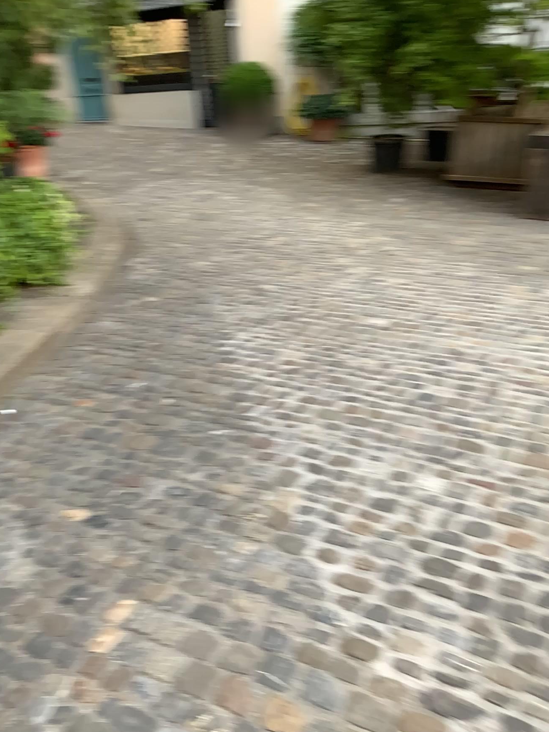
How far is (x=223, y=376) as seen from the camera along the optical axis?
346cm

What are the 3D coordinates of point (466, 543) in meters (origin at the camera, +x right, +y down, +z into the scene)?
(0.63, 0.58, 2.23)

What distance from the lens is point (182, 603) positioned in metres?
2.03

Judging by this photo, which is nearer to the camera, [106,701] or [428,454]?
[106,701]

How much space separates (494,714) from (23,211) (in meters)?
3.97

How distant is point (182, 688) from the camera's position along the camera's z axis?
1.75m

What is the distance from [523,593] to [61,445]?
6.39 feet

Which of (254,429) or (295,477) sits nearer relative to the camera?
(295,477)

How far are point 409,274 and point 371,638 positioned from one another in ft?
10.9

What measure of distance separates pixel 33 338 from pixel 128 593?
220 centimetres

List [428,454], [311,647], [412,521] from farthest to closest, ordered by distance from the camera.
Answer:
1. [428,454]
2. [412,521]
3. [311,647]

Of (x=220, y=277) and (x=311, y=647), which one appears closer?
(x=311, y=647)

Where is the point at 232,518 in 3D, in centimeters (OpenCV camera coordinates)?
(-15, 54, 239)

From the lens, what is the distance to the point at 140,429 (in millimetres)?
3026

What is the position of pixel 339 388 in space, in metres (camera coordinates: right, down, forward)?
(0.32, 0.11, 3.26)

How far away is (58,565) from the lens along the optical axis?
87.8 inches

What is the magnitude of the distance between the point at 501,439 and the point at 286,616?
1308 mm

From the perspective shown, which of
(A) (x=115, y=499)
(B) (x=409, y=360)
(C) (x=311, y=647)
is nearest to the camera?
(C) (x=311, y=647)

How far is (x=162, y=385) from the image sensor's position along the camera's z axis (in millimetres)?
3415

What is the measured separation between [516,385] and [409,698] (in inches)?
74.6

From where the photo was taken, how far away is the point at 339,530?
231 cm

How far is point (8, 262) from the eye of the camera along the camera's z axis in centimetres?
411

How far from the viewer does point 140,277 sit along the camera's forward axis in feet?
16.2
